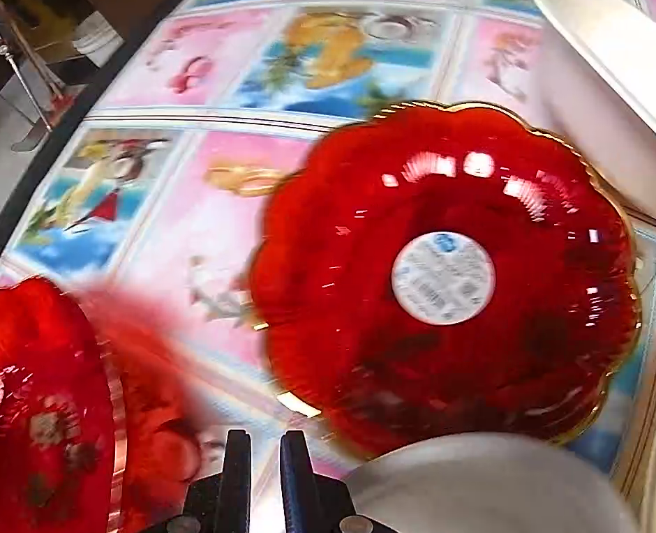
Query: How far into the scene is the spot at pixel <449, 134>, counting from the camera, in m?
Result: 0.186
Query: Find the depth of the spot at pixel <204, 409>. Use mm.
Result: 183
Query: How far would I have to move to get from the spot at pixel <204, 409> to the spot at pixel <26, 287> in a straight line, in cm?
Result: 12.3
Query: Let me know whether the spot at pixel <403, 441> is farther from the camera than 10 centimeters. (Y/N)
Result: Y
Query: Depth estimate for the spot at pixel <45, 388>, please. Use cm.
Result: 20.7
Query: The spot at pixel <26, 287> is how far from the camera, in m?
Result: 0.193
